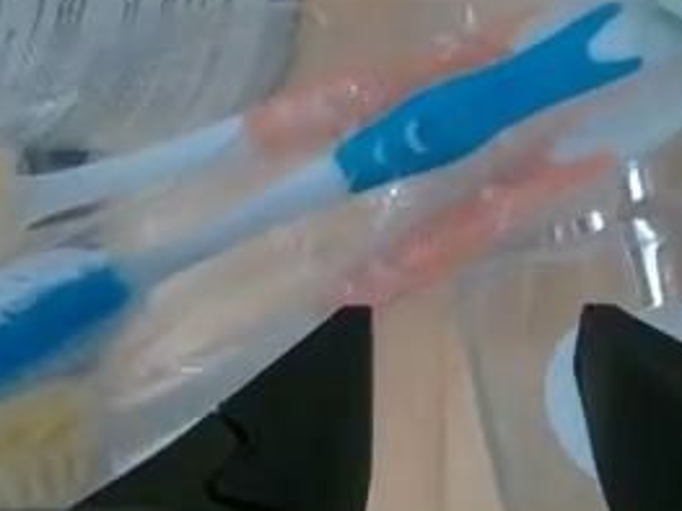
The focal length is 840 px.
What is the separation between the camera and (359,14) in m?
0.229

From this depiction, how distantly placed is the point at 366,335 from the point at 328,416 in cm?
2.2

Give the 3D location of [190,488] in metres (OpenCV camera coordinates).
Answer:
(-0.011, 0.017, 0.064)

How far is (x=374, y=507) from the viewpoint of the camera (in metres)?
0.248

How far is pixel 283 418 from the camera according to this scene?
2.98 inches

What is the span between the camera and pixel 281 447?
0.070m

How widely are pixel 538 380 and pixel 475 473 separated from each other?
33 mm

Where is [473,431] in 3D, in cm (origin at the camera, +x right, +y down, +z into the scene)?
(3.5, 4.6, 22.5)

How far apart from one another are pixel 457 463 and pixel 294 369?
0.153 m

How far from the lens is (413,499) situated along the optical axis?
23.9 centimetres

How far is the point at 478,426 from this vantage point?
0.224m

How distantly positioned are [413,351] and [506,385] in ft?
0.094

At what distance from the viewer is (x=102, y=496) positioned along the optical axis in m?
0.065

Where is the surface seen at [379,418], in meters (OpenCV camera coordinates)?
(0.012, 0.046, 0.243)

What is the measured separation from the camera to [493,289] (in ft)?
0.701

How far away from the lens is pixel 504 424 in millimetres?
219
